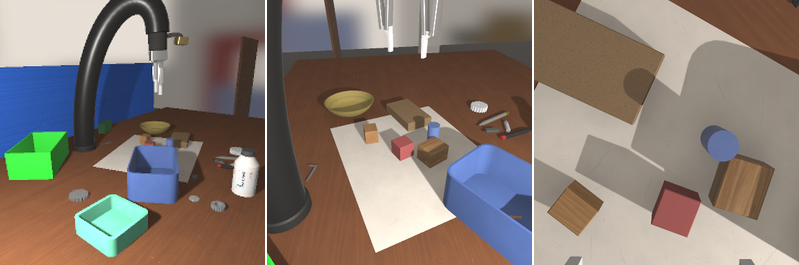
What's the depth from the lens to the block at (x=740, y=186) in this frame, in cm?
Roughly 34 cm.
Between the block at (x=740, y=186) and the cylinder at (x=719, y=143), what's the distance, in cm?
Roughly 5 cm in a straight line.
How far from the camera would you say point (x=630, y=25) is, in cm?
That's 36 cm.
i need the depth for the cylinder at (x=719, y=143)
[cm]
Depth: 31 cm.
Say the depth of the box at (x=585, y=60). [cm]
34 cm from the camera.
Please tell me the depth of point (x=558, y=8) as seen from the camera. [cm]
Approximately 34 cm.
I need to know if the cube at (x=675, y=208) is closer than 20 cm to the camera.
No
